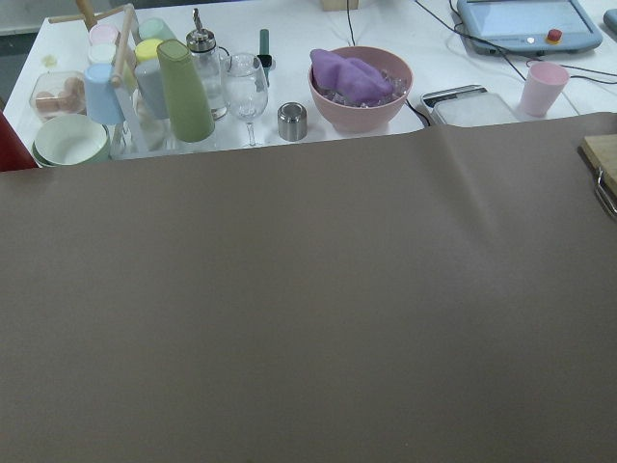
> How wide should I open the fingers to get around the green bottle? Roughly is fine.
61 mm
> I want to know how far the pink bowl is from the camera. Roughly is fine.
804 mm
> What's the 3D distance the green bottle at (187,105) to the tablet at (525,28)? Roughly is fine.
834 mm
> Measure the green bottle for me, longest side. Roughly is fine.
158 mm
